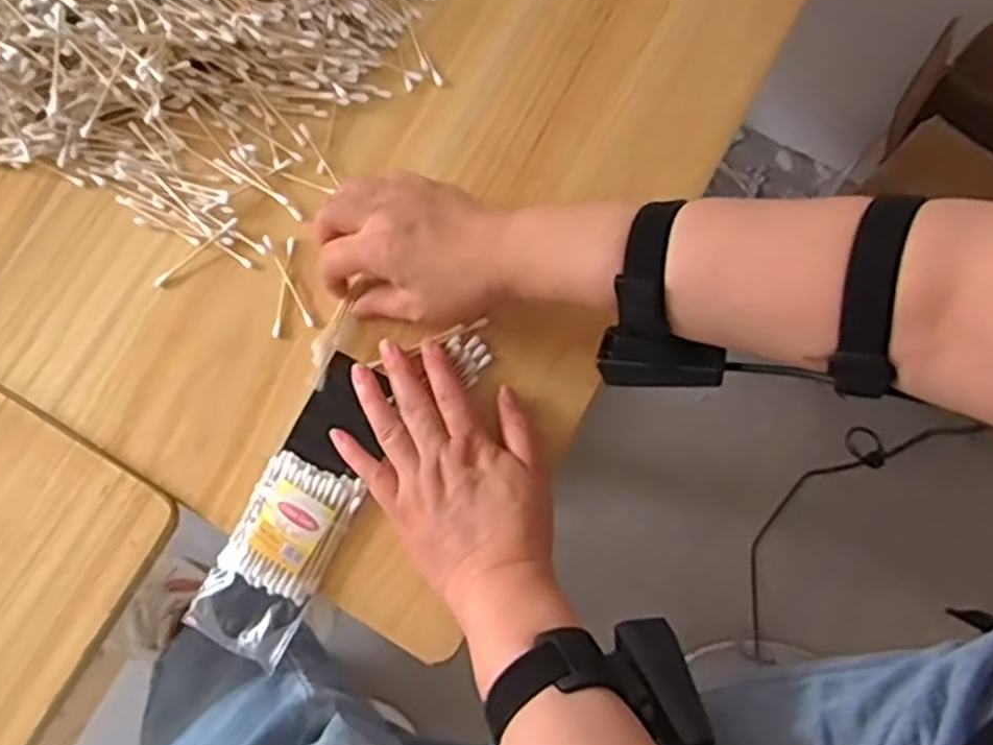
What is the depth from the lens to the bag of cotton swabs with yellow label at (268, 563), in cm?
48.2
